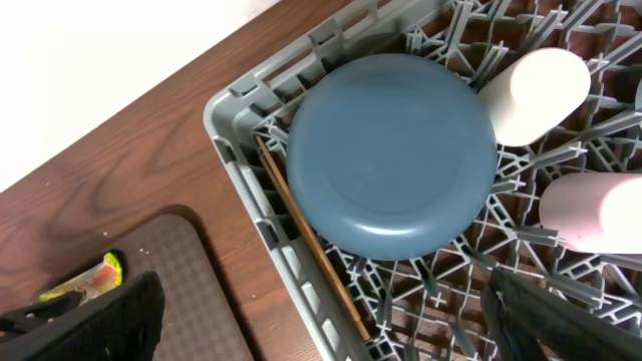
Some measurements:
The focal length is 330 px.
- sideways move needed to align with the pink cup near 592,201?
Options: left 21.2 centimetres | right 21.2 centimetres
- right 21.2 centimetres
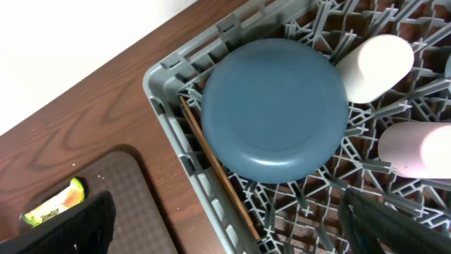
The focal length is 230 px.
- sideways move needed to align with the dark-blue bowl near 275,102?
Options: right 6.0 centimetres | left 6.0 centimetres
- right 6.0 centimetres
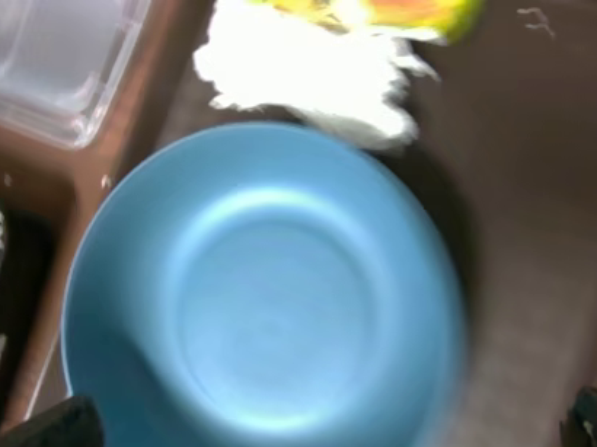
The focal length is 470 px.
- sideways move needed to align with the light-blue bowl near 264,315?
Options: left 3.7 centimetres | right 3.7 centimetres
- left 3.7 centimetres
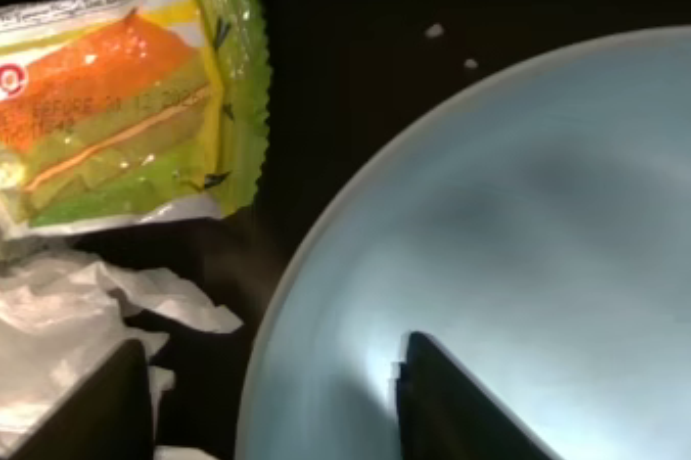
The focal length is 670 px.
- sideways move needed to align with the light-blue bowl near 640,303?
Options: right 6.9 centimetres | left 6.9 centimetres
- right 6.9 centimetres
